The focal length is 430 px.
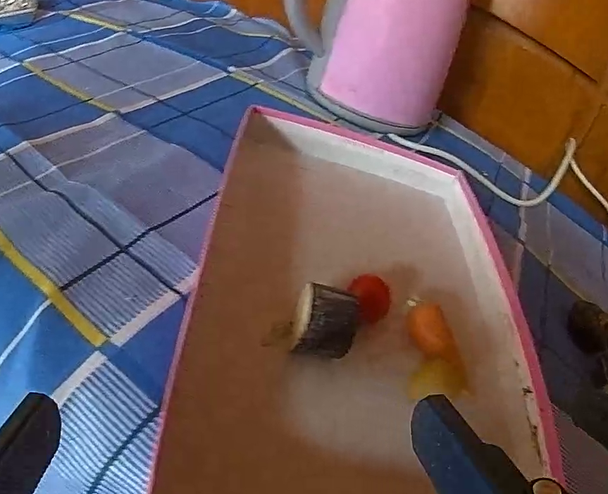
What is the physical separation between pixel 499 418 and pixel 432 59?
0.33 m

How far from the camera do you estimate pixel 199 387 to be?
0.576 feet

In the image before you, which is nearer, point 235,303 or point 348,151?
point 235,303

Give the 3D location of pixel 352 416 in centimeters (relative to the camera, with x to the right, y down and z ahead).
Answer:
(2.4, 7.7, 18.9)

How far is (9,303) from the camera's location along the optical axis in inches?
6.94

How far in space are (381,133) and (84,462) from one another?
39.0 cm

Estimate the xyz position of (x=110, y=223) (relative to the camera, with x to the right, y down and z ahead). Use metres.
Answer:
(-0.109, -0.015, 0.229)

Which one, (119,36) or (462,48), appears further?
(462,48)

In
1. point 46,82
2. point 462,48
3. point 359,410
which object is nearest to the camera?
point 359,410

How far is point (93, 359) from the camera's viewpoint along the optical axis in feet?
0.56

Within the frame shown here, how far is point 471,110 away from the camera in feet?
1.81

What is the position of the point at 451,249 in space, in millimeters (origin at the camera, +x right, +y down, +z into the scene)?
(112, 1, 313)

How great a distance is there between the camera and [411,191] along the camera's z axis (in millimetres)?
354

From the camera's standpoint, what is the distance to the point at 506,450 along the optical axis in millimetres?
198

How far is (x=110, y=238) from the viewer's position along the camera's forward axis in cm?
22.1

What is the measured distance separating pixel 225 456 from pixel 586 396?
0.889 ft

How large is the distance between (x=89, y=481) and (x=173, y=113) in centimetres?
30.1

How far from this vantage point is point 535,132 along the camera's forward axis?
520 millimetres

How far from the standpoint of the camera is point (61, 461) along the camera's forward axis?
0.480 ft

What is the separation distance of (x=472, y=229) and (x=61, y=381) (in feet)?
0.95

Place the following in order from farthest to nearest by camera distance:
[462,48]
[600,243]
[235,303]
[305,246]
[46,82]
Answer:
[462,48], [600,243], [46,82], [305,246], [235,303]

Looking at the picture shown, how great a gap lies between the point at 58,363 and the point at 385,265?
0.651ft

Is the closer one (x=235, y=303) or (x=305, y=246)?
(x=235, y=303)
